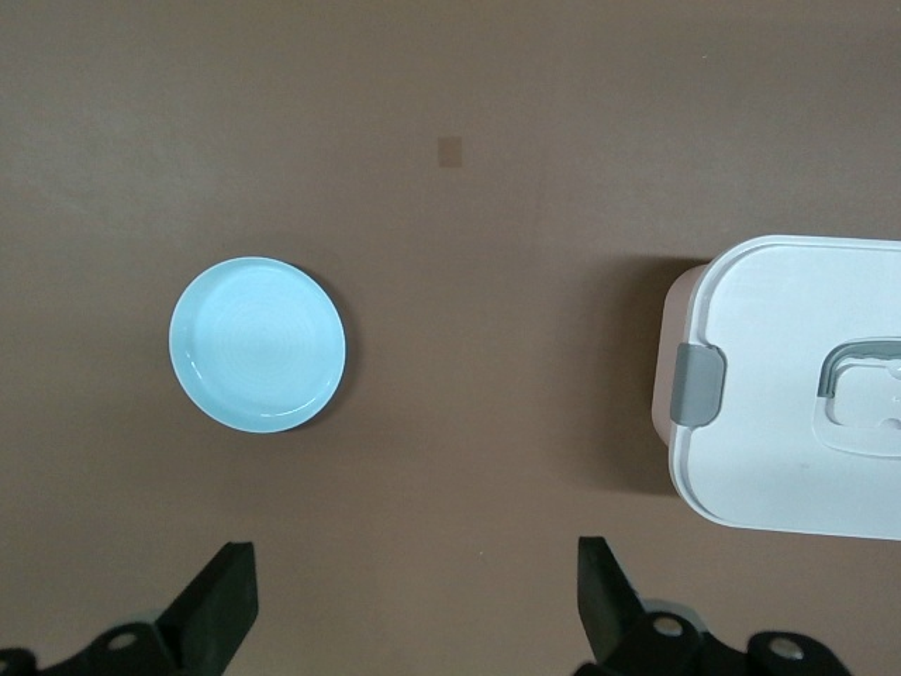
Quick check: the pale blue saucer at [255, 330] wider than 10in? no
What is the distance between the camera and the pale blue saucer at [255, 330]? approximately 22.5in
